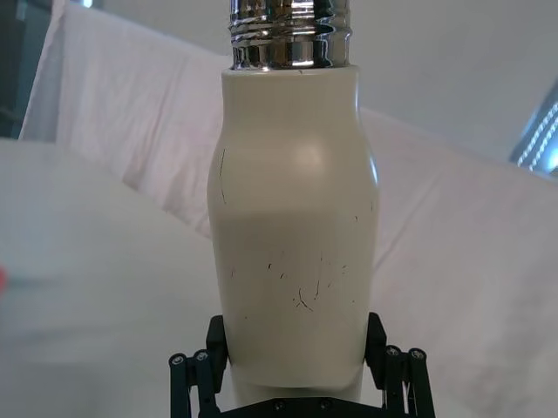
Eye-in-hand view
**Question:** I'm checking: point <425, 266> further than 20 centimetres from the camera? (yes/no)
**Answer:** yes

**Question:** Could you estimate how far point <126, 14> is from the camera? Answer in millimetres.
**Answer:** 1090 millimetres

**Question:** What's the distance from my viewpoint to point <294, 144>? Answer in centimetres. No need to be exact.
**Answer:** 11 centimetres

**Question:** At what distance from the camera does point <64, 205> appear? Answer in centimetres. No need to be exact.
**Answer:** 54 centimetres

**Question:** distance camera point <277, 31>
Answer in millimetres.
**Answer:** 100 millimetres

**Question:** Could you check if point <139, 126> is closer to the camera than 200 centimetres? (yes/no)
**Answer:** yes

